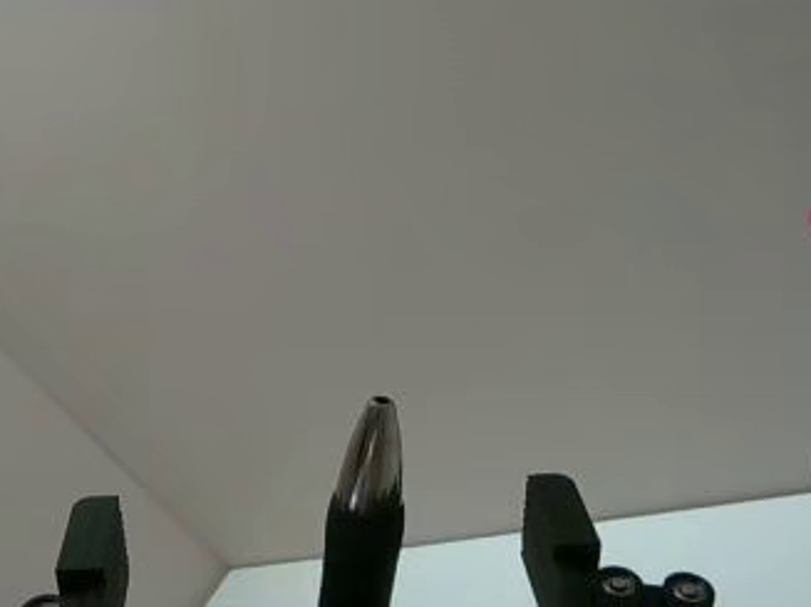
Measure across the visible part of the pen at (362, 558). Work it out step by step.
True size ≈ 1.2 cm
Endpoints: (324, 554), (398, 563)
Size in the image = √((398 - 324)² + (563 - 554)²) = 75 px
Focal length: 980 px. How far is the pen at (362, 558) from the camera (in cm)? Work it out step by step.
Distance = focal length × true size / size in the image = 980 × 1.2 / 75 = 15.7 cm
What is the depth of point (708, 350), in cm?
42.6
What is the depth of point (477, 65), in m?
0.393
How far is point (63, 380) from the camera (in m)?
0.831
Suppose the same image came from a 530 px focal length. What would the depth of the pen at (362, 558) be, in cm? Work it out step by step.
Distance = focal length × true size / size in the image = 530 × 1.2 / 75 = 8.5 cm
